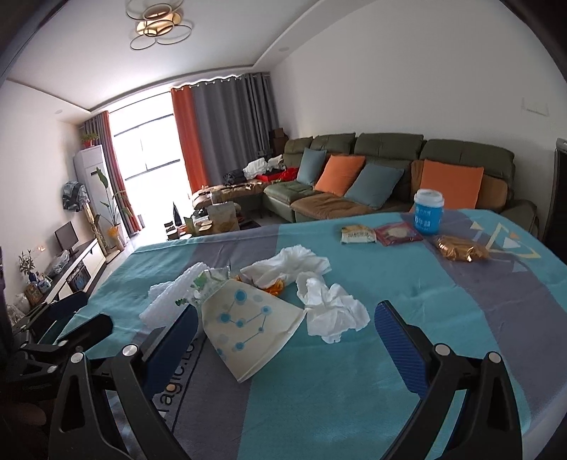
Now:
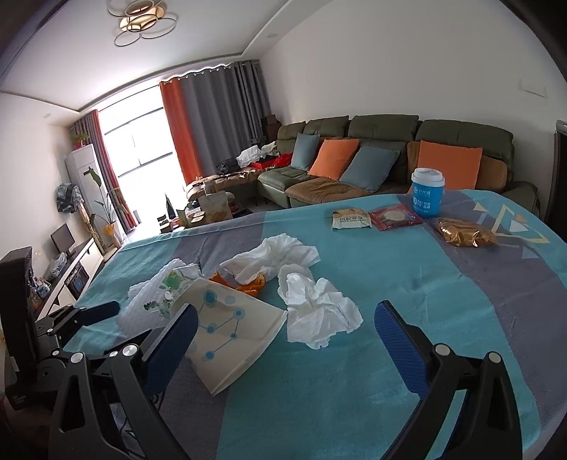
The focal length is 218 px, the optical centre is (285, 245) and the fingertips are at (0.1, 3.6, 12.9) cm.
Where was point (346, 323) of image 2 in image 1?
[355, 322]
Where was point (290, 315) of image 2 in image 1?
[309, 314]
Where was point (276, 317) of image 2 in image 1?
[298, 314]
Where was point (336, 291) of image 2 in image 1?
[348, 295]
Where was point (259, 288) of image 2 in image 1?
[279, 292]
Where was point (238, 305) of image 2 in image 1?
[265, 303]
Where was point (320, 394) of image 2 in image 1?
[334, 381]
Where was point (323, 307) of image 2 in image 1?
[336, 308]
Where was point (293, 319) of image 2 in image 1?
[311, 317]
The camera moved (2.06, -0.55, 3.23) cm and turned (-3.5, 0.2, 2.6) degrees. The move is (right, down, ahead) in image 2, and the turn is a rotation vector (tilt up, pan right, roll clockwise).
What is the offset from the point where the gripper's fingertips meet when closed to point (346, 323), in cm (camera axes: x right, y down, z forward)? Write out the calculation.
Same point in image 1: (355, 322)
Lens distortion: too large to triangulate
Estimated depth ≈ 16.7 cm
Right of the camera ≈ 5.1 cm
Down from the camera ≈ 6.4 cm
From the fingertips = (right, down, depth) − fingertips = (5.1, 6.4, 16.7) − (0.1, 3.6, 12.9) = (5.0, 2.8, 3.8) cm
Between the fingers? no
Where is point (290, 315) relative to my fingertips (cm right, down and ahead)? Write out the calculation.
Same point in image 1: (309, 314)
Lens distortion: small
Corrected for the turn = (309, 314) rotated by (3.5, -0.2, -2.6) degrees = (311, 298)
Shift in x = 311 − 290 = 21 px
Pixels from centre = 311 − 285 = 26 px
Depth = (focal length × move right − pixels from centre × move ahead) ÷ shift = (218 × 2.06 − 26 × 3.23) ÷ 21 = (449.08 − 83.98) ÷ 21 = 365.1 ÷ 21 = 17.4 cm
Right of the camera ≈ 0.4 cm
Down from the camera ≈ 5.8 cm
From the fingertips = (right, down, depth) − fingertips = (0.4, 5.8, 17.4) − (0.1, 3.6, 12.9) = (0.3, 2.2, 4.5) cm
Between the fingers? no
